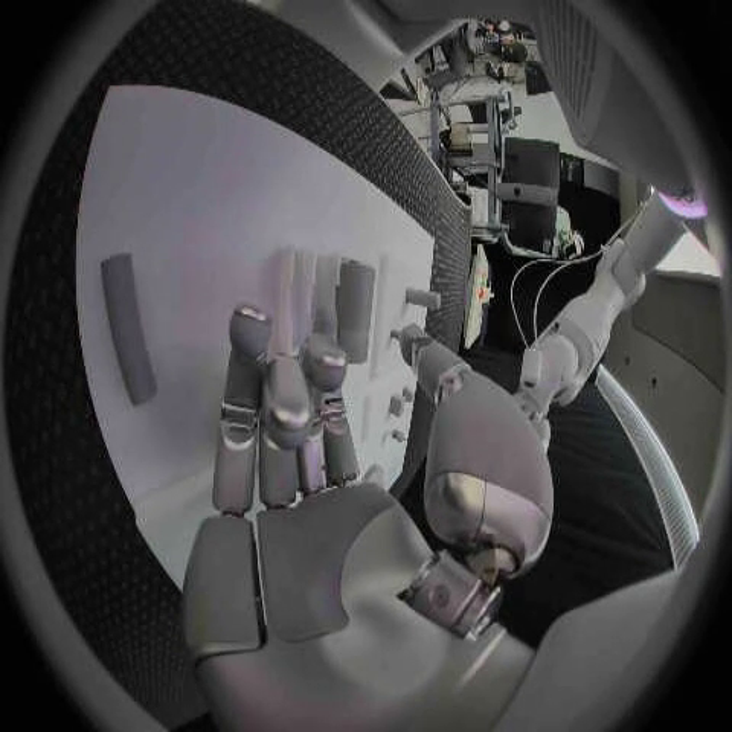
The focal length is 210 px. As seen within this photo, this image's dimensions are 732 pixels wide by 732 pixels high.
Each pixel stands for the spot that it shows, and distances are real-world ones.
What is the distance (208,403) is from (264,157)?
0.12m

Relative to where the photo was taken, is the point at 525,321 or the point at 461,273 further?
the point at 525,321

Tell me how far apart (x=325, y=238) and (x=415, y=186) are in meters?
0.18

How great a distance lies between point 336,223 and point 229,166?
0.277 ft

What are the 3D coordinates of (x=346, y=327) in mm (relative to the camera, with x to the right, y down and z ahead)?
(-10, -21, 145)

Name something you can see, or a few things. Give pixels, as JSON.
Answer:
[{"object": "dark grey bar", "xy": [127, 348]}]

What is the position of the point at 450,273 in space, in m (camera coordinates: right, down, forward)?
(0.198, -0.162, 0.417)

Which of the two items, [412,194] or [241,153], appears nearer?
[241,153]

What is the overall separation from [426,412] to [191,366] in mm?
465

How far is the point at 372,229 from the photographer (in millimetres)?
179

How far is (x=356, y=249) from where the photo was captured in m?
0.17

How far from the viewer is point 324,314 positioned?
15.3 centimetres

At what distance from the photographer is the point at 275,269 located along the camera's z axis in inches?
4.52

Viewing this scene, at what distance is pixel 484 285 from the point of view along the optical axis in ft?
4.42

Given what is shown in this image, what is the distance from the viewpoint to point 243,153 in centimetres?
7.9

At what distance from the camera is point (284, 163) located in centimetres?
10.0

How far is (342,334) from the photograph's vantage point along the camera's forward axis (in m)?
0.15

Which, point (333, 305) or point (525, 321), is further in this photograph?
point (525, 321)
